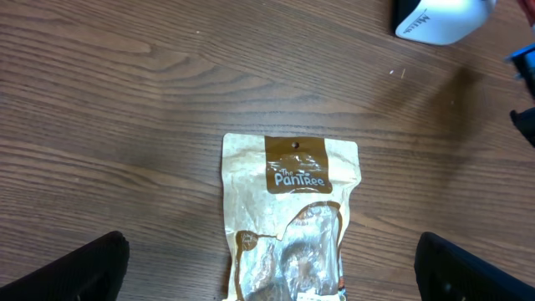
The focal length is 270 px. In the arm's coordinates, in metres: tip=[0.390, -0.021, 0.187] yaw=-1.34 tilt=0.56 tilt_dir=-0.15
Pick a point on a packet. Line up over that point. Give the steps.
Packet: at (292, 176)
Where the gripper would land: (225, 195)
Offset right in the image ~ 0.071 m
Offset up in the image ~ 0.020 m
Image right, in the arm's axes = (cos(yaw), sin(yaw)) = (cos(-1.34), sin(-1.34)) = (0.229, -0.973)
Image up, in the arm's axes = (-sin(yaw), cos(yaw)) = (0.973, 0.229)
Move = offset right * image right + offset up * image up = 0.071 * (0.229, -0.973) + 0.020 * (0.973, 0.229) = (0.036, -0.065) m
Goal = tip + move = (0.390, -0.021) + (0.036, -0.065) = (0.426, -0.086) m
Distance to move = sqrt(0.036**2 + (-0.065)**2) = 0.074 m
Lined up before moving (within 0.02 m)? 0.074 >= 0.02, so no
